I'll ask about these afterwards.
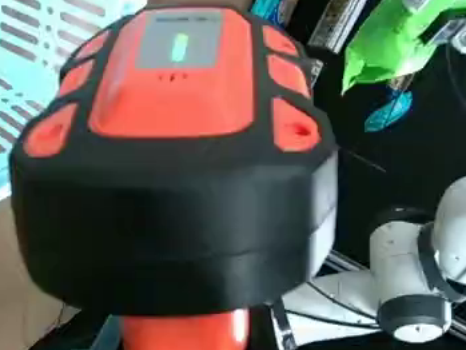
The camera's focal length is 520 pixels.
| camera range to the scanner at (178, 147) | 93mm |
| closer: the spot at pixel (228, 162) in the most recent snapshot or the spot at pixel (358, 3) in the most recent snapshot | The spot at pixel (228, 162) in the most recent snapshot |
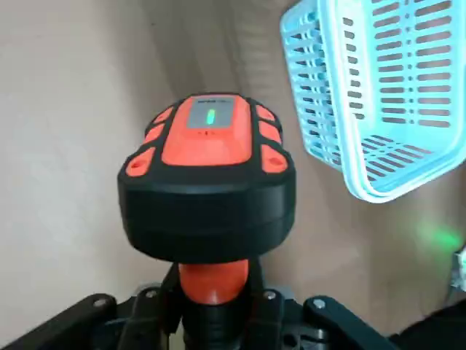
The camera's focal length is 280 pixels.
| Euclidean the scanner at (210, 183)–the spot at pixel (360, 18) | 559mm |
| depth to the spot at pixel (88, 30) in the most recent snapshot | 383mm |
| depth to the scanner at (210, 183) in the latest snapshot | 86mm |
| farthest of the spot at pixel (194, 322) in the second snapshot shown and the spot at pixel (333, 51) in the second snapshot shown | The spot at pixel (333, 51) in the second snapshot shown |
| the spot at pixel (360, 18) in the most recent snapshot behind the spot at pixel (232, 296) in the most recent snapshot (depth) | 385mm |
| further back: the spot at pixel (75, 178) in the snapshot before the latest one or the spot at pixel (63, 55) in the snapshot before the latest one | The spot at pixel (63, 55) in the snapshot before the latest one |
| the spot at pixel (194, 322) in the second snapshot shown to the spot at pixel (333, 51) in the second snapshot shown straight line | 316mm |
